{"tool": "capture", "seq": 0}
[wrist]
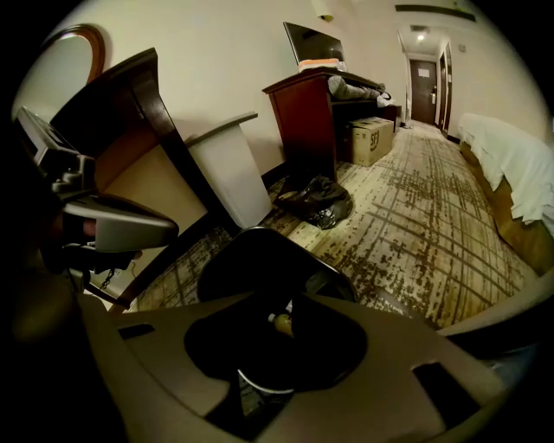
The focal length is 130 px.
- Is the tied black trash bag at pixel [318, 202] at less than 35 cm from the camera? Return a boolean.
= False
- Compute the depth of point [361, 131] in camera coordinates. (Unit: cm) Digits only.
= 74
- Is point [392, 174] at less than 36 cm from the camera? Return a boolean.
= False
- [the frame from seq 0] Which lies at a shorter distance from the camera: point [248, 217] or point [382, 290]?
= point [382, 290]
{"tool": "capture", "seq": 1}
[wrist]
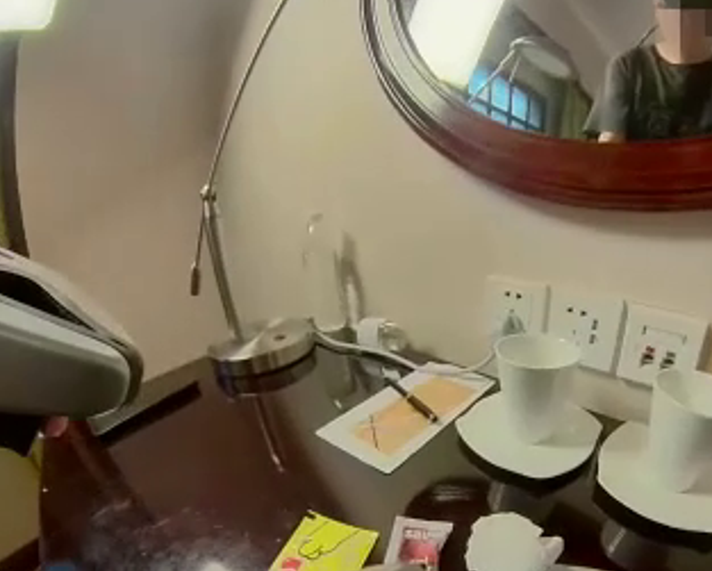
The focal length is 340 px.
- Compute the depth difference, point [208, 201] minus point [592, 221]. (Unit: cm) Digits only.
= 28
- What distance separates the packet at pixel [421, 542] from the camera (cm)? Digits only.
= 20
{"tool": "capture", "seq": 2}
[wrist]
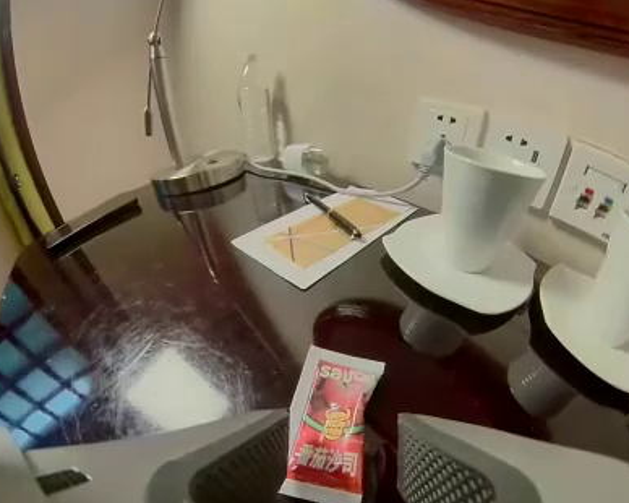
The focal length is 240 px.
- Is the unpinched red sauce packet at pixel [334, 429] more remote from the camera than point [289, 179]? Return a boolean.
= False
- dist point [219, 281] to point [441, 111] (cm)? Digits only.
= 32
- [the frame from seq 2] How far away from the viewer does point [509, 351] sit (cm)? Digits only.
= 13
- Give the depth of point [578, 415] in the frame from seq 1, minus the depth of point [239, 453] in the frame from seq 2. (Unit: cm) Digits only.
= 24
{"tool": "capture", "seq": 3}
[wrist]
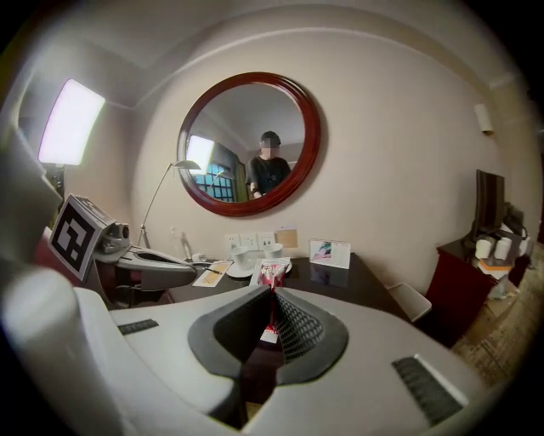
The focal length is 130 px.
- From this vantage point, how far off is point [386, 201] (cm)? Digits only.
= 49
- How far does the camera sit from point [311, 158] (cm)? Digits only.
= 50
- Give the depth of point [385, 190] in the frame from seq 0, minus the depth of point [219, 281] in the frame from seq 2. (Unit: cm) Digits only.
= 47
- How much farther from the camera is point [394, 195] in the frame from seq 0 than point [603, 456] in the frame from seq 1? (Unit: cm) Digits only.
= 40
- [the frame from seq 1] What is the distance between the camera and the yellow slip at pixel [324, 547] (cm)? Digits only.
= 22
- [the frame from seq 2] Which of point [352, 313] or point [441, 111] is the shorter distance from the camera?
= point [352, 313]
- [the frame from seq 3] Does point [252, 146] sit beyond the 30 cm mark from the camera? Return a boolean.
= True
